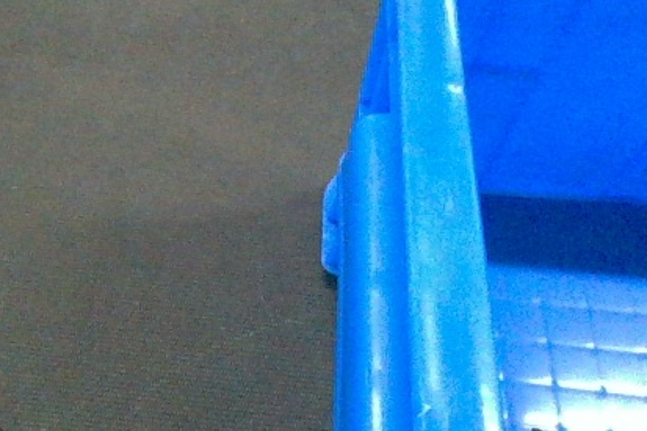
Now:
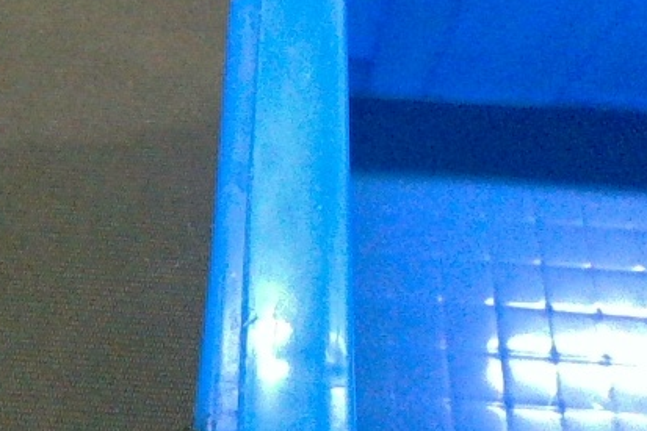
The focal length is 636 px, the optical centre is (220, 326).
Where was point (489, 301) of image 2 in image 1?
[545, 381]
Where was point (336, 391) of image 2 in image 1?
moved
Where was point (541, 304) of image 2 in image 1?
[597, 386]
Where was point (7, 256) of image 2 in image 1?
[94, 321]
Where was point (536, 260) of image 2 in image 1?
[589, 344]
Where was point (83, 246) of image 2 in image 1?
[164, 314]
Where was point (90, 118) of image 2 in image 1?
[170, 196]
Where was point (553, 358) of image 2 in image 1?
out of view
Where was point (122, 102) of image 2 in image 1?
[200, 183]
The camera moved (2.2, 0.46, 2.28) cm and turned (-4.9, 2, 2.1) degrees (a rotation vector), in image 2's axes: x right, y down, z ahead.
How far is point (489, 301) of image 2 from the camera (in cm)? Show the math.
Same point in image 1: (545, 381)
Lens distortion: small
Corrected for the turn = (545, 381) rotated by (4.9, -2, -2.1) degrees = (517, 315)
Shift in x = 517 - 489 = 28 px
Pixels from centre = 517 - 220 = 297 px
Depth = (focal length · move right - pixels from centre · move ahead) / shift = (636 · 2.2 - 297 · 2.28) / 28 = (1399.2 - 677.16) / 28 = 722.04 / 28 = 25.8 cm
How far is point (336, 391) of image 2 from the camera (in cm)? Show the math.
Same point in image 1: it moved, so can't triangulate
Estimated depth ≈ 8.0 cm
